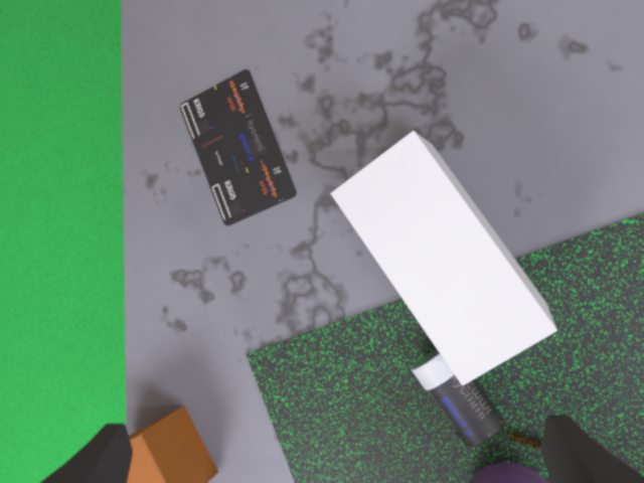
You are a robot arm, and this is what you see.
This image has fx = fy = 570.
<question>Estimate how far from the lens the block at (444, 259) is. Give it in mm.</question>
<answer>258</answer>
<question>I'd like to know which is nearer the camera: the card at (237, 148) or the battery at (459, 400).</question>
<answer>battery</answer>
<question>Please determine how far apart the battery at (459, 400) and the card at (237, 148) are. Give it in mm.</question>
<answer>200</answer>
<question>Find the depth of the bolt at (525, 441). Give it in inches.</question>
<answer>12.3</answer>
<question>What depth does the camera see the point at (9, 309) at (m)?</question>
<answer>1.319</answer>
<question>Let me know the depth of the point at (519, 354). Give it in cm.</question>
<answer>31.6</answer>
